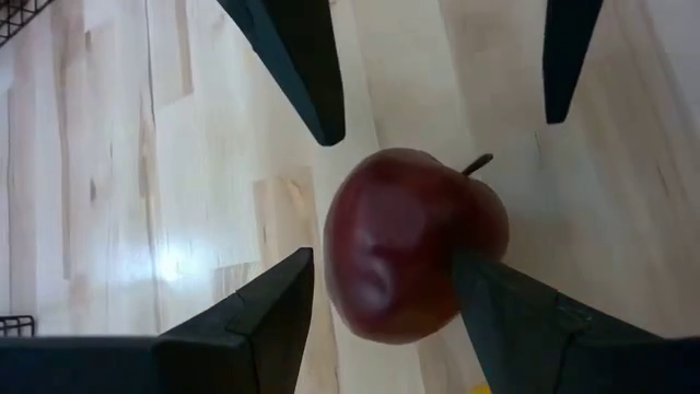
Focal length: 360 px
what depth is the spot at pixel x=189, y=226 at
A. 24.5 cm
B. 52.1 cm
A
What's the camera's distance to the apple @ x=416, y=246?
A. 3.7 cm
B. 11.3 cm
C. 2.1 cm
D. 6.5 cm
B
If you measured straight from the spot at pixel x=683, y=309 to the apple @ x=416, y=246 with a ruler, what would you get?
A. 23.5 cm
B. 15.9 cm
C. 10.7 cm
C
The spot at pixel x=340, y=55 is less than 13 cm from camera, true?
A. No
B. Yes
A
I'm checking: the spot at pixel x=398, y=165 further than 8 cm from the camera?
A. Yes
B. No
A
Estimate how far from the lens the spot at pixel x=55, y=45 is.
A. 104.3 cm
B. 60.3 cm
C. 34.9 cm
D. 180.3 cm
C
